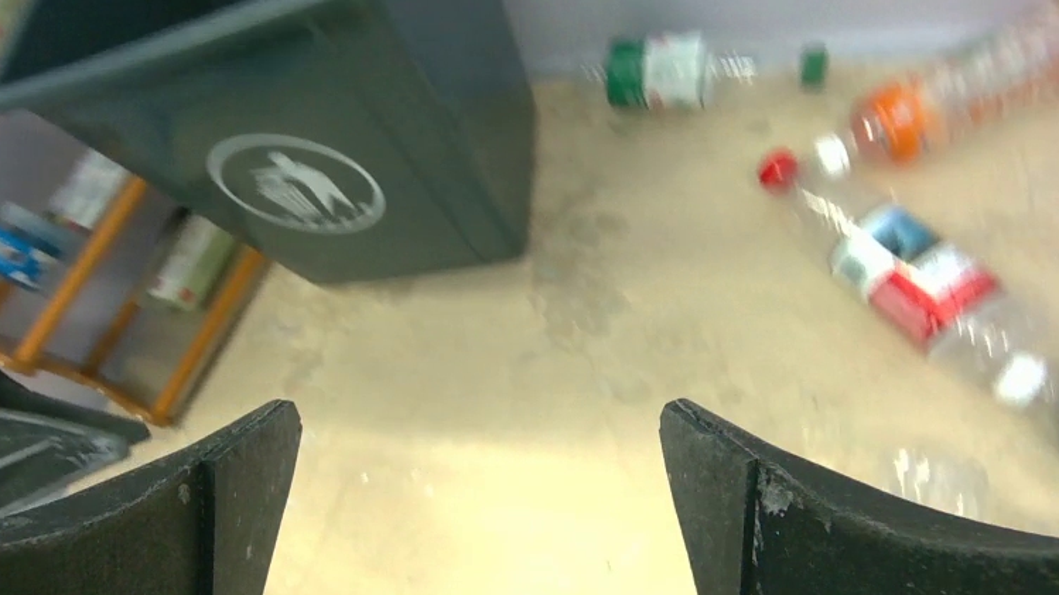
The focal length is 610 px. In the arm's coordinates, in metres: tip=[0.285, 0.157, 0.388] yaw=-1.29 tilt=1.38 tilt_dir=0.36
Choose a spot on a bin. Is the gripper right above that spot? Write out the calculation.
Bin: pixel (325, 119)
Where the gripper would land: (676, 574)
Gap right in the image ≈ -0.154 m
Gap up in the image ≈ 0.266 m
Image right, in the arm's axes = (cos(yaw), sin(yaw)) = (cos(-1.29), sin(-1.29)) = (0.277, -0.961)
Image up, in the arm's axes = (-sin(yaw), cos(yaw)) = (0.961, 0.277)
Move = gap right × image right + gap up × image up = -0.154 × (0.277, -0.961) + 0.266 × (0.961, 0.277) = (0.213, 0.222) m
Target = tip + move = (0.285, 0.157) + (0.213, 0.222) = (0.498, 0.379) m
Distance to move = √(0.213² + 0.222²) = 0.308 m
Lined up (within 0.02 m)? 0.308 ≥ 0.02, so no
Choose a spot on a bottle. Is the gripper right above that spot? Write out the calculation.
Bottle: pixel (916, 279)
Where the gripper would land: (676, 574)
Gap right in the image ≈ 0.193 m
Gap up in the image ≈ 0.172 m
Image right, in the arm's axes = (cos(yaw), sin(yaw)) = (cos(-1.29), sin(-1.29)) = (0.277, -0.961)
Image up, in the arm's axes = (-sin(yaw), cos(yaw)) = (0.961, 0.277)
Move = gap right × image right + gap up × image up = 0.193 × (0.277, -0.961) + 0.172 × (0.961, 0.277) = (0.219, -0.138) m
Target = tip + move = (0.285, 0.157) + (0.219, -0.138) = (0.504, 0.019) m
Distance to move = √(0.219² + (-0.138)²) = 0.259 m
Lined up (within 0.02 m)? 0.259 ≥ 0.02, so no
